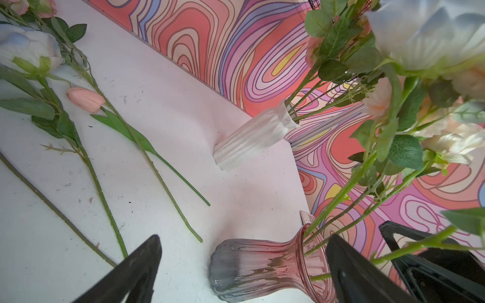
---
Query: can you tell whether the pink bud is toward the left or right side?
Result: left
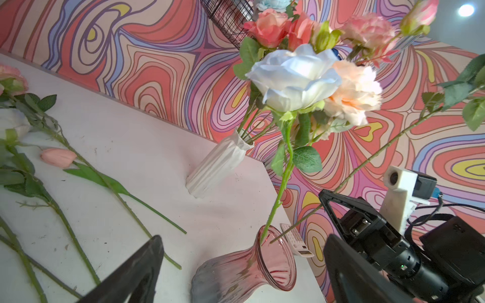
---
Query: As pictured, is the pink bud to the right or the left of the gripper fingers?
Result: left
